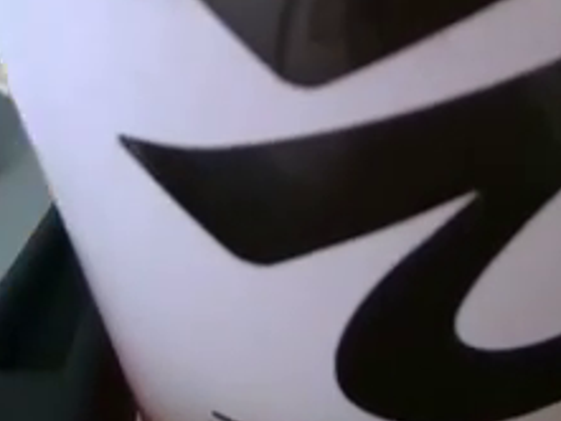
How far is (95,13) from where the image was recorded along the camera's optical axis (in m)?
0.05

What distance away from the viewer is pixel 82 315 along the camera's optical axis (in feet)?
0.29

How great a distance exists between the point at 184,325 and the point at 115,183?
1.4 centimetres

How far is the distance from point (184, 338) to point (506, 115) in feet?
0.11

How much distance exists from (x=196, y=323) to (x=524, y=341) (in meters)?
0.03

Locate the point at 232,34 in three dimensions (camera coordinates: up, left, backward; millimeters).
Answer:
(11, 3, -50)

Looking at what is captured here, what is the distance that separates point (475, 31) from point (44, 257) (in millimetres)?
63

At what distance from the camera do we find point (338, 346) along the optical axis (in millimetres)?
66

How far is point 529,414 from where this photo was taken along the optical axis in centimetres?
7.1

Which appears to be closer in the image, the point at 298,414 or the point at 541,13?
the point at 541,13

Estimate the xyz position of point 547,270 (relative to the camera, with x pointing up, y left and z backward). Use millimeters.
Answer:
(-4, -19, -60)

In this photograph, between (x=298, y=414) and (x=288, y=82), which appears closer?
(x=288, y=82)

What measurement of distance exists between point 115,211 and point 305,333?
18mm

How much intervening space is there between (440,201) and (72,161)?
0.03 meters

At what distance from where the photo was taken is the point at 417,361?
0.07m

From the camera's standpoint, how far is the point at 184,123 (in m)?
0.06

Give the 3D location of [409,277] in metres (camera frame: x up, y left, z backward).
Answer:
(-0.005, -0.009, -0.061)

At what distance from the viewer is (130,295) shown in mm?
73

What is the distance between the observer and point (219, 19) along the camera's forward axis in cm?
5.0

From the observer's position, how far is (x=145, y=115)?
0.06 metres
